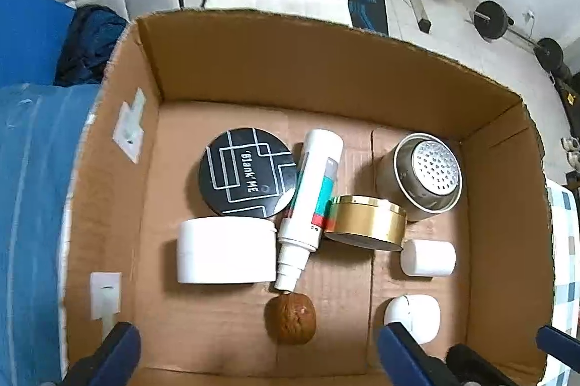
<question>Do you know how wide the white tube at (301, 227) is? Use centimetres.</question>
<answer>2.7 cm</answer>
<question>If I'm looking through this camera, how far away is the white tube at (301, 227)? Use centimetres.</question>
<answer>22.2 cm</answer>
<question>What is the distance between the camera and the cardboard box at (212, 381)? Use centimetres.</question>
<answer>21.0 cm</answer>
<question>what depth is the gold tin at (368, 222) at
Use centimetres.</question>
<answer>20.6 cm</answer>
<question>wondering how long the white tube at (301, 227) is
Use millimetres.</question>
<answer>129 mm</answer>
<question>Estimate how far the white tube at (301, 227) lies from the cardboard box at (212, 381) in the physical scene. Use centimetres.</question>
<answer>13.3 cm</answer>
